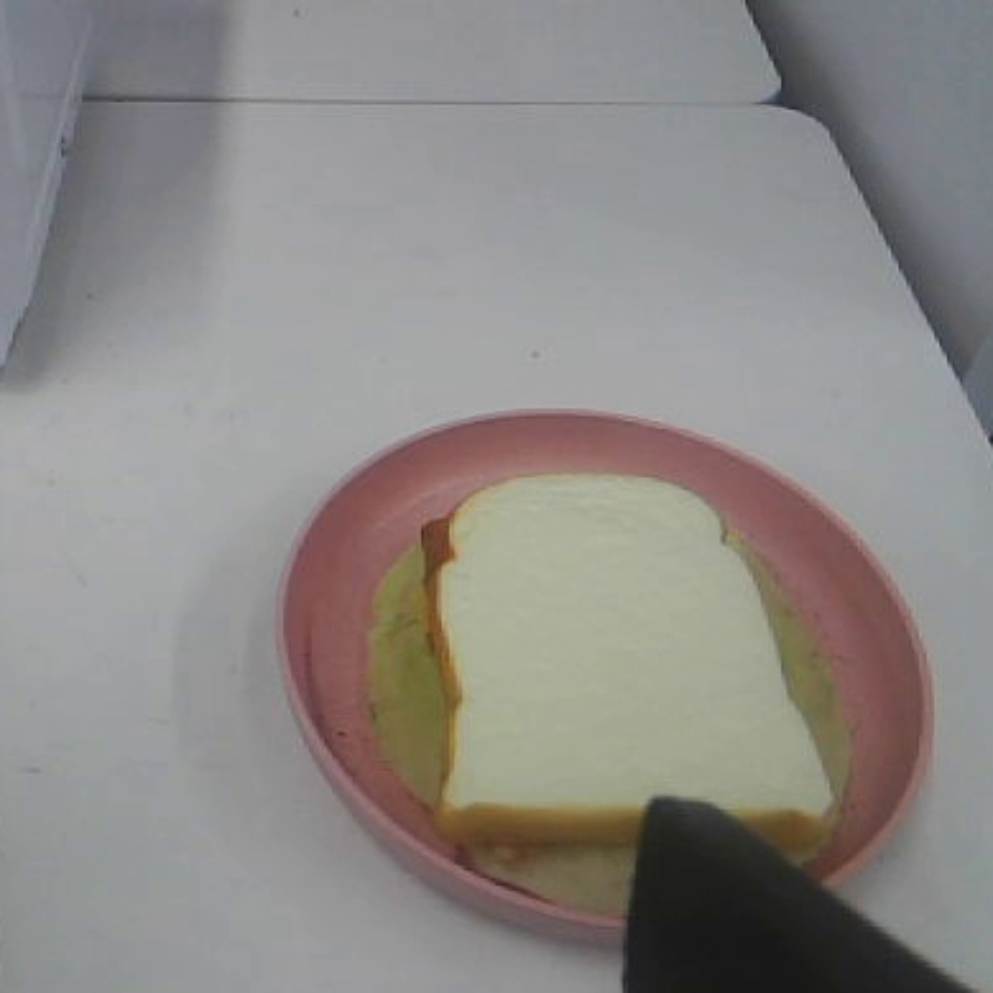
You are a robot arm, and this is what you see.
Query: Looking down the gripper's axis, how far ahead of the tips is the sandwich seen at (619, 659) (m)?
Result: 0.243 meters
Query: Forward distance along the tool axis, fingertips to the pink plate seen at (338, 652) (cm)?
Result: 29.6 centimeters
